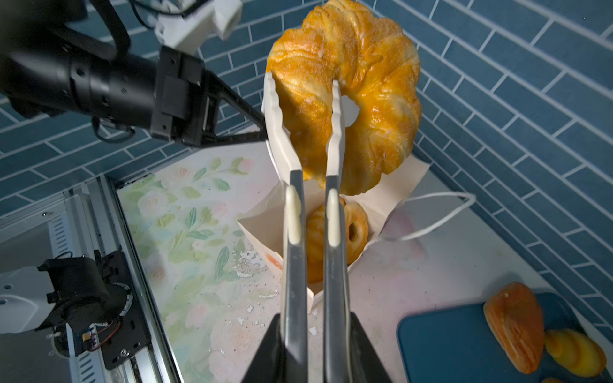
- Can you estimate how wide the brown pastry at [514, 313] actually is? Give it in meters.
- That'd be about 0.098 m.
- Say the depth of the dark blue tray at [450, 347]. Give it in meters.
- Roughly 0.419 m.
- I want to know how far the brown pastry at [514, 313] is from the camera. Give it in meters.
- Its depth is about 0.415 m.
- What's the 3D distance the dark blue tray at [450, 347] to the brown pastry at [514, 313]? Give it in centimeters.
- 13.8 cm or so.
